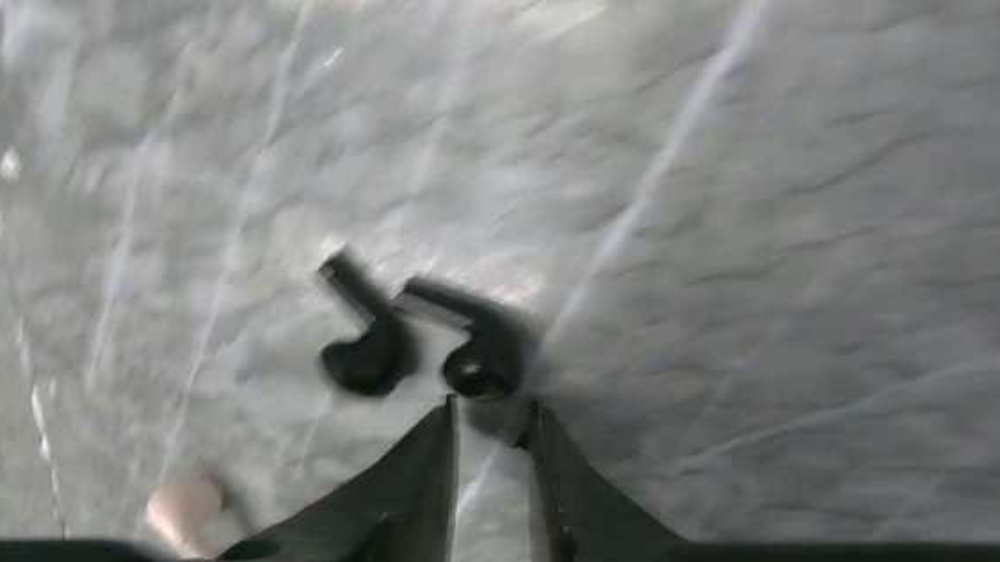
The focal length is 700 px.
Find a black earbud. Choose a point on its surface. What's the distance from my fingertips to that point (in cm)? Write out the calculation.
Where the fingertips would meet: pixel (491, 424), depth ≈ 14.9 cm
Black earbud: pixel (481, 369), depth ≈ 14.2 cm
Ahead = object depth - fingertip depth = 14.2 - 14.9 = -0.7 cm
Right of the fingertips ≈ -0.2 cm
Down from the fingertips ≈ -1.2 cm
Straight-line distance = √(ahead² + right² + down²) = √((-0.7)² + (-0.2)² + (-1.2)²) = 1.4 cm
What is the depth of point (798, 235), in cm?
12.2
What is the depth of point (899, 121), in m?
0.111
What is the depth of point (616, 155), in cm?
12.7
